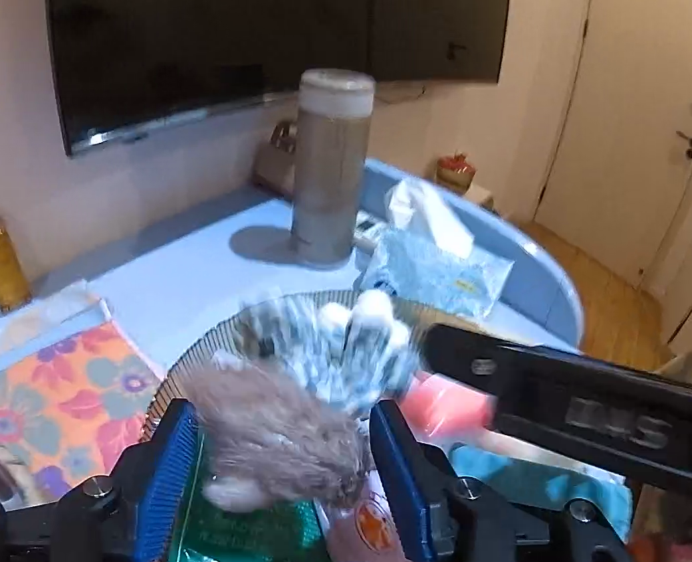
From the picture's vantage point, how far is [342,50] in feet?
1.48

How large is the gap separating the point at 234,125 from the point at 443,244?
1.019 ft

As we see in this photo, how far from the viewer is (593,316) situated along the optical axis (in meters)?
1.85

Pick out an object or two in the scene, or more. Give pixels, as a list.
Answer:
- brown fuzzy toy (284, 432)
- blurred grey-striped plush (338, 352)

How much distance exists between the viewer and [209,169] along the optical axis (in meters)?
0.50

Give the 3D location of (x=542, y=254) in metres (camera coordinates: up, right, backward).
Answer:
(0.031, 0.221, -0.420)

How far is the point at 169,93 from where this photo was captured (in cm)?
30.6

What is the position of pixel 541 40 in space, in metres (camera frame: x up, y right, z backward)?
(0.969, 0.835, -1.321)

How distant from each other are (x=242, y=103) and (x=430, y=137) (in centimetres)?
70.5

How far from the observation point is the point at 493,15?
73.5 centimetres

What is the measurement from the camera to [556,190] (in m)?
2.31

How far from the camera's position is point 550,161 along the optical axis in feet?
7.48

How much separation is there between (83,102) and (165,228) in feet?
0.79

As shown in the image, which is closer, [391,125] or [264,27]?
[264,27]

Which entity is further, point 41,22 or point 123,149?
point 123,149

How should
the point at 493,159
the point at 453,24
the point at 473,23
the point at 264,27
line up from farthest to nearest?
1. the point at 493,159
2. the point at 473,23
3. the point at 453,24
4. the point at 264,27

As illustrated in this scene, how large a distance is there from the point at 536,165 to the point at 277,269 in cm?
205.2

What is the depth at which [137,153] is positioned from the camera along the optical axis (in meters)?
0.41
